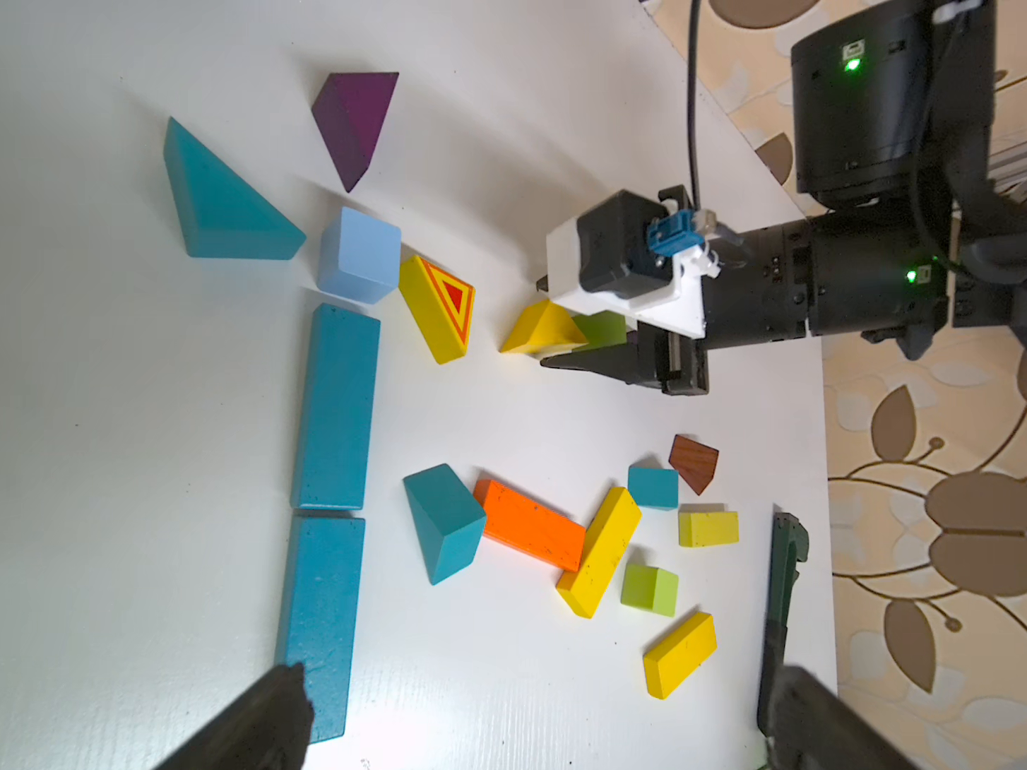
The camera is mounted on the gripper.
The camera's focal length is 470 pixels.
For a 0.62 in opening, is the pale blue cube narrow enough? No
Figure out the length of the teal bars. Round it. About 4 in
